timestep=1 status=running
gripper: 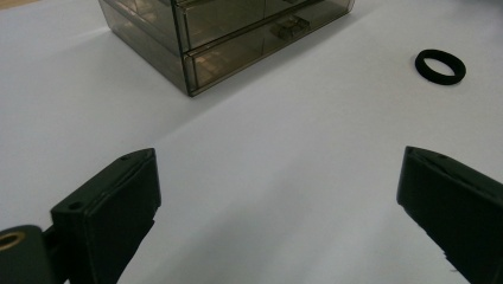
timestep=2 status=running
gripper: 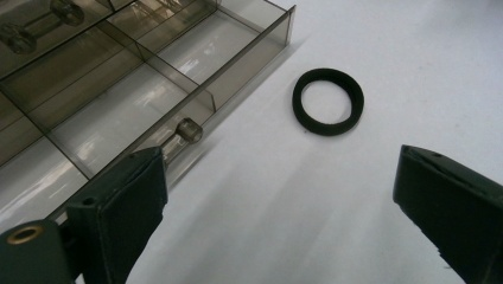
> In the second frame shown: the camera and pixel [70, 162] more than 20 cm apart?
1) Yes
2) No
2) No
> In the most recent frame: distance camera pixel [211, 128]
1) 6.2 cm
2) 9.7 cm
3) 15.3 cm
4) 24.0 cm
3) 15.3 cm
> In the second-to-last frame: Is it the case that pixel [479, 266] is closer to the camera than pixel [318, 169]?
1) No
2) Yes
2) Yes
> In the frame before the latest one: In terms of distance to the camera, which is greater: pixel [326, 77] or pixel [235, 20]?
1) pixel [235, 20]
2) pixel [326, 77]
2) pixel [326, 77]
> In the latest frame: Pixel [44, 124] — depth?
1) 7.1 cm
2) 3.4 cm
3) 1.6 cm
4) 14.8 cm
4) 14.8 cm
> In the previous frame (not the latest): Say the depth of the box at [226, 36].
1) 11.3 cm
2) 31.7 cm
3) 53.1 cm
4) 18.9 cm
4) 18.9 cm
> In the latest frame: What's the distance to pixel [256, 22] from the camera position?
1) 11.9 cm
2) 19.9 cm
2) 19.9 cm
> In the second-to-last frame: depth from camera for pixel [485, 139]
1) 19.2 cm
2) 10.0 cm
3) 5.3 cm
1) 19.2 cm
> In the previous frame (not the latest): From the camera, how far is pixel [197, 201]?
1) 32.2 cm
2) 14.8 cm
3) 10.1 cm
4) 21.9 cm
2) 14.8 cm
